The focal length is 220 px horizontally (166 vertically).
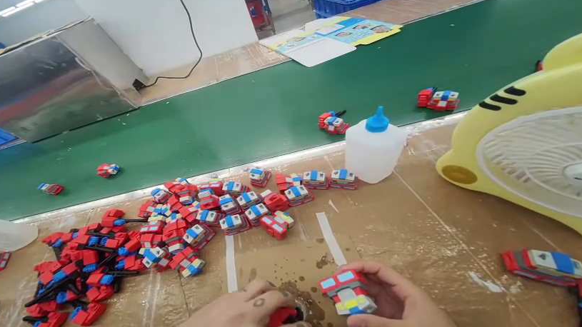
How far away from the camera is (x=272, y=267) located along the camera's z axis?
37.7 centimetres

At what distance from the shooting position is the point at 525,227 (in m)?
0.39

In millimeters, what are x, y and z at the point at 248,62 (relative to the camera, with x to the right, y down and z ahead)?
(-184, -584, 916)

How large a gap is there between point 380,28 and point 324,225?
96.8 centimetres

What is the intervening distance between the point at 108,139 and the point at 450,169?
1.03 metres

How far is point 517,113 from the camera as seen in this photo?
284 millimetres

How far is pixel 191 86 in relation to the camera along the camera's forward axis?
0.89 meters

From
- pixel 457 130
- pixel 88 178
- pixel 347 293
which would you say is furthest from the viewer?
pixel 88 178

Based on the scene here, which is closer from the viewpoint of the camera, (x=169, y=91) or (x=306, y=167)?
(x=306, y=167)

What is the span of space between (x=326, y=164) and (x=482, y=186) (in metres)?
0.23

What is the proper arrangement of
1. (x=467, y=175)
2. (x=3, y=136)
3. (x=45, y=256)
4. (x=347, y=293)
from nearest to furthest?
(x=347, y=293), (x=467, y=175), (x=45, y=256), (x=3, y=136)

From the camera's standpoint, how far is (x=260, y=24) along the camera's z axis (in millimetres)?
3156

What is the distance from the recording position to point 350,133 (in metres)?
0.36

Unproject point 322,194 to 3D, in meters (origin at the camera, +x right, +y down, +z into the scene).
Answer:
(0.054, 0.076, 0.451)

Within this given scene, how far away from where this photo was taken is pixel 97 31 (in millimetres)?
718

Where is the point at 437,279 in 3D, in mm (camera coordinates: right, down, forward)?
(185, 199, 358)

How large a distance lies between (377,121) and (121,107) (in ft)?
3.40

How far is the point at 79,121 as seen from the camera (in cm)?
85.4

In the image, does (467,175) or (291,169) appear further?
(291,169)

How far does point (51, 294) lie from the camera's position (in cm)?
35.7

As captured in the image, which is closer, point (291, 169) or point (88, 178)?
point (291, 169)

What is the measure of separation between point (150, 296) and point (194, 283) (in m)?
0.09

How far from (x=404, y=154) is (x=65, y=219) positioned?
83.9 cm
